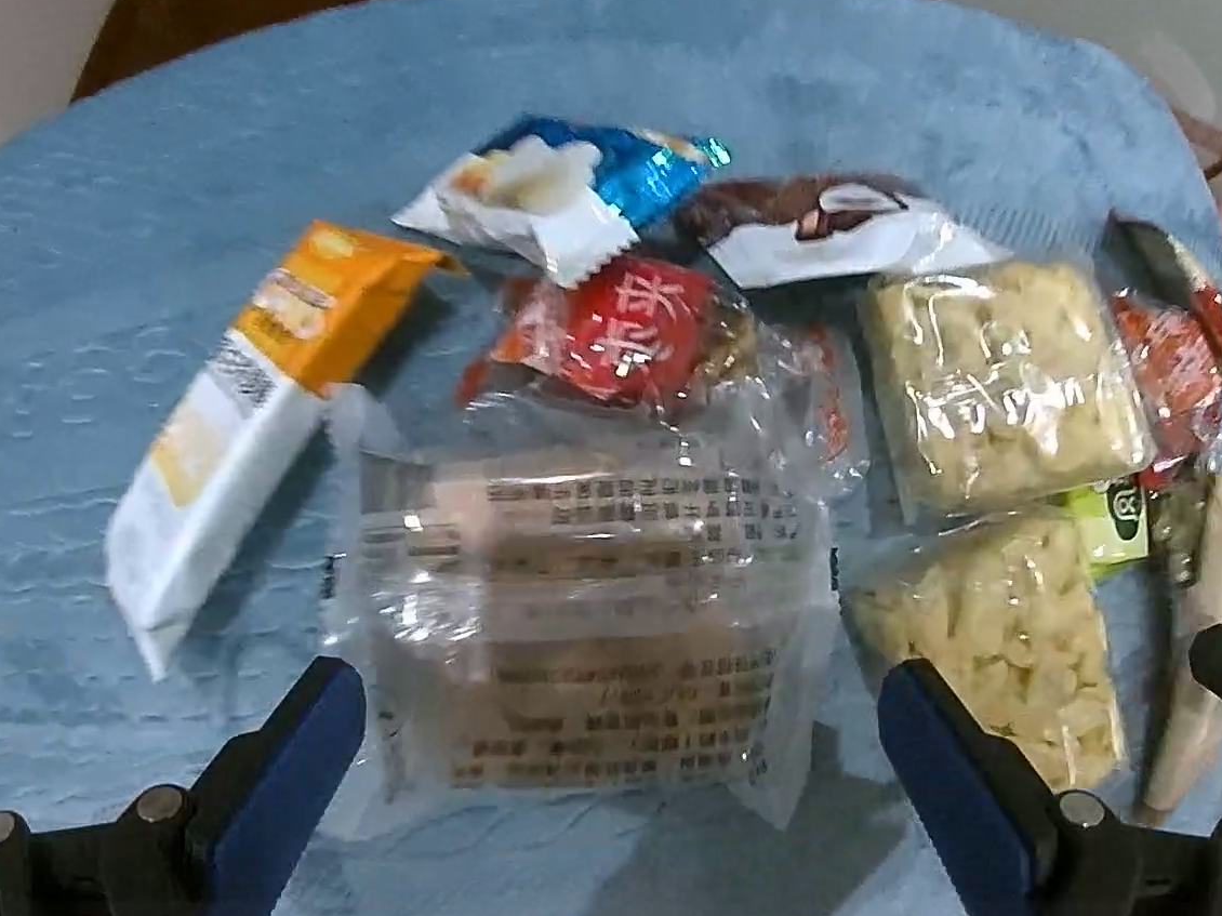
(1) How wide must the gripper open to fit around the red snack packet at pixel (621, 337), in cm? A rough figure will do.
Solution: 4 centimetres
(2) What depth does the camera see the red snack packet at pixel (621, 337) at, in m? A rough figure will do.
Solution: 0.13 metres
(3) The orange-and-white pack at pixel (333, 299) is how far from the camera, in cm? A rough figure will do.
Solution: 14 centimetres
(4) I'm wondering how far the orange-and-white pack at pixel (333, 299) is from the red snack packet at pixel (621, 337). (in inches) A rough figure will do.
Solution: 3 inches
